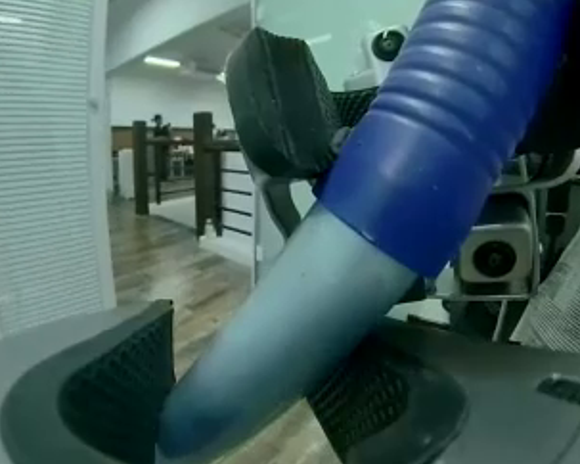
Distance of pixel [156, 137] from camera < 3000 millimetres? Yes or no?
no
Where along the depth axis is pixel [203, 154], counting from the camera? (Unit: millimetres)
Maybe 2614 millimetres.
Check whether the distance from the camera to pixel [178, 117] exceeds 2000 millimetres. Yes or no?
yes
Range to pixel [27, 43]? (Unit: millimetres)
545 millimetres.
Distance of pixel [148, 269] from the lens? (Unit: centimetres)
Roughly 220.0 centimetres from the viewpoint.
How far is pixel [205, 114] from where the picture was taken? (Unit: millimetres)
Roughly 2526 millimetres.
